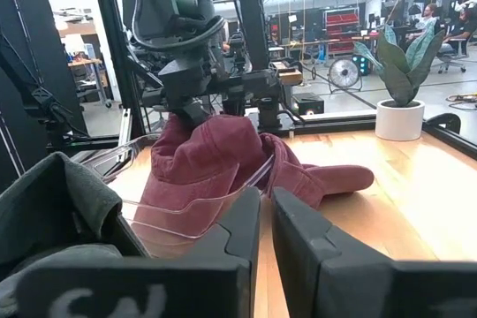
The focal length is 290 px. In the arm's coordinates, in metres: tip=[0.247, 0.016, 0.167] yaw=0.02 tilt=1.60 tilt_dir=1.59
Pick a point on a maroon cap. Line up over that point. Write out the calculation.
Maroon cap: pixel (218, 159)
Where the gripper would land: below the picture
Offset right in the picture ≈ -0.037 m
Offset up in the picture ≈ 0.229 m
Picture right, in the arm's axes = (cos(yaw), sin(yaw)) = (cos(0.02), sin(0.02)) = (1.000, 0.020)
Picture up, in the arm's axes = (-sin(yaw), cos(yaw)) = (-0.020, 1.000)
Move = offset right × picture right + offset up × picture up = -0.037 × (1.000, 0.020) + 0.229 × (-0.020, 1.000) = (-0.042, 0.228) m
Goal = tip + move = (0.247, 0.016) + (-0.042, 0.228) = (0.205, 0.244) m
Distance to move = √((-0.042)² + 0.228²) = 0.232 m
Already lined up (within 0.02 m)? 0.232 ≥ 0.02, so no
